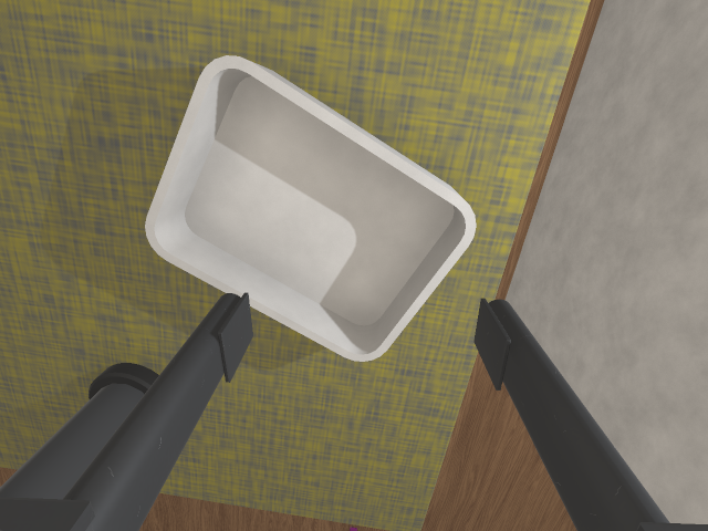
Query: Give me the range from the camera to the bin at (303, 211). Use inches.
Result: ~13.0 inches.
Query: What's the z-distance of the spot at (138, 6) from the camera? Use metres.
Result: ~0.281 metres.
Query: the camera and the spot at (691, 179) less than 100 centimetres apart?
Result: Yes.
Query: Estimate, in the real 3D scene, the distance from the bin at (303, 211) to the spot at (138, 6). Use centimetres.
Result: ~19.9 centimetres.
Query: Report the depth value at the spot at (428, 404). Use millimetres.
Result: ~406 millimetres.
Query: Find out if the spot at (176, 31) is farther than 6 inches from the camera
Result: Yes.
